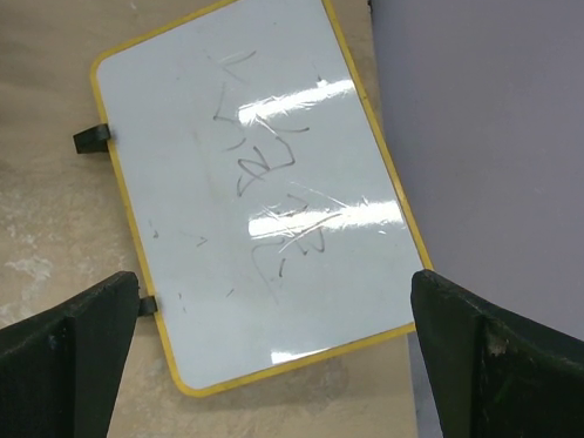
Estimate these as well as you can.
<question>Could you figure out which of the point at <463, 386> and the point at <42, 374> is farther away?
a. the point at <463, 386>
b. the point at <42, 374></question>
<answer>a</answer>
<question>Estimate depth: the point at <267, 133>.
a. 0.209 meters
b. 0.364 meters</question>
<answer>b</answer>
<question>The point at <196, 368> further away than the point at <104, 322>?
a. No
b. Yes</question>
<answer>b</answer>
